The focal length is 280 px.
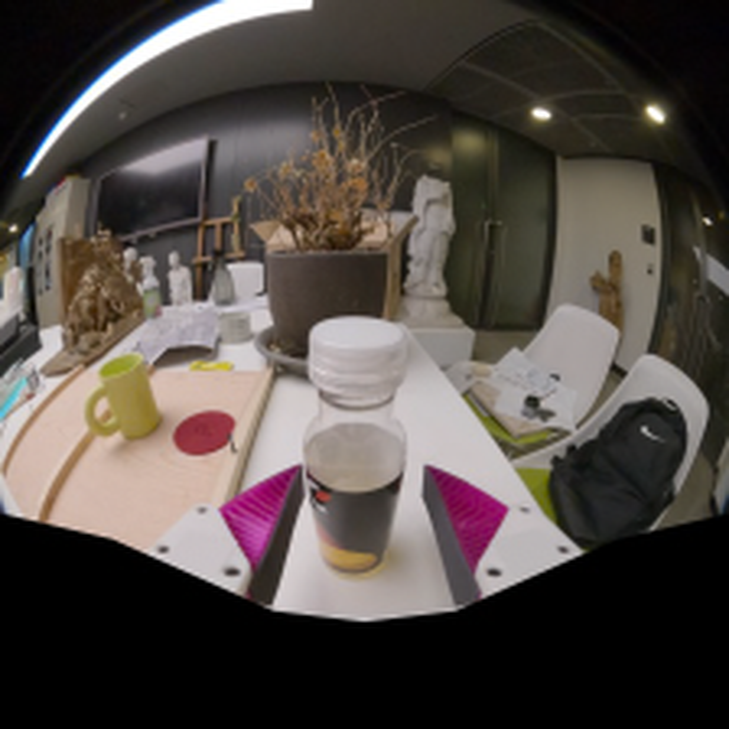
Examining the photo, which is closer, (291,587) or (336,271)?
(291,587)

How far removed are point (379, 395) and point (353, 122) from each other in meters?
2.83

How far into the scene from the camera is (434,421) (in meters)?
0.38

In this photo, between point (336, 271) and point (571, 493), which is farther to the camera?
point (571, 493)

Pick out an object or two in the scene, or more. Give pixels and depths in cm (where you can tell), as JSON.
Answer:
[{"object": "clear bottle", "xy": [356, 457]}, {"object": "black bag", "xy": [619, 467]}, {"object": "pale wooden board", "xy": [115, 473]}, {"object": "white statue", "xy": [431, 245], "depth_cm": 206.7}, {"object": "green mug", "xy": [125, 398], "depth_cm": 25.6}, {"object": "white table", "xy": [457, 424], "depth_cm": 36.8}]

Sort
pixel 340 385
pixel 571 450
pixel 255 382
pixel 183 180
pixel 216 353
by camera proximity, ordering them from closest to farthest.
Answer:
pixel 340 385
pixel 255 382
pixel 216 353
pixel 571 450
pixel 183 180

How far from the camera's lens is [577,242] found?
2.60 metres

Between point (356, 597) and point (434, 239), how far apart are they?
2.26m

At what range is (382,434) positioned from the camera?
117mm

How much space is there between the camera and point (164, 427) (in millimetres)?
310

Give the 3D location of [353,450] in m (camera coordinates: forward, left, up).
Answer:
(0.115, 0.006, -0.037)

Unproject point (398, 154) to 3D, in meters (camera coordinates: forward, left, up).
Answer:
(2.186, -0.313, 2.013)

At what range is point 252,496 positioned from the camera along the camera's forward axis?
0.365ft

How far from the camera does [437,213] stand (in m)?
1.94

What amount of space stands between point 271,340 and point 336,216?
27.9 cm

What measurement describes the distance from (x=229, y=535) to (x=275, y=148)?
9.102 feet

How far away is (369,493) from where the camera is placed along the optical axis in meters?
0.12

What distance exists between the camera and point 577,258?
2680 millimetres
